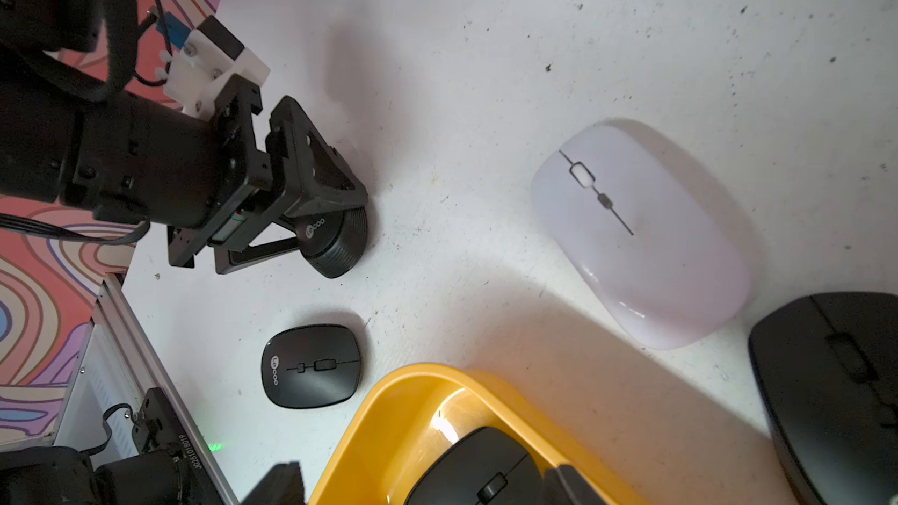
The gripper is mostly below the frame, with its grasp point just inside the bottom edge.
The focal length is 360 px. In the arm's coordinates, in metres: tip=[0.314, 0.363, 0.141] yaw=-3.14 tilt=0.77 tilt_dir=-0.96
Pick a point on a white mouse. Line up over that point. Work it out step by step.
White mouse: at (666, 273)
Where the gripper would land: (508, 430)
Gap right in the image ~ 0.064 m
Gap up in the image ~ 0.067 m
Image right, in the arm's axes = (cos(yaw), sin(yaw)) = (cos(-3.14), sin(-3.14)) = (-1.000, -0.002)
Image up, in the arm's axes = (-sin(yaw), cos(yaw)) = (0.002, -1.000)
Move = gap right * image right + gap up * image up = 0.064 * (-1.000, -0.002) + 0.067 * (0.002, -1.000) = (-0.064, -0.067) m
Target = tip + move = (0.314, 0.363) + (-0.064, -0.067) = (0.250, 0.296) m
Distance to move = sqrt((-0.064)**2 + (-0.067)**2) = 0.093 m
Lined up before moving (within 0.02 m)? 0.093 >= 0.02, so no
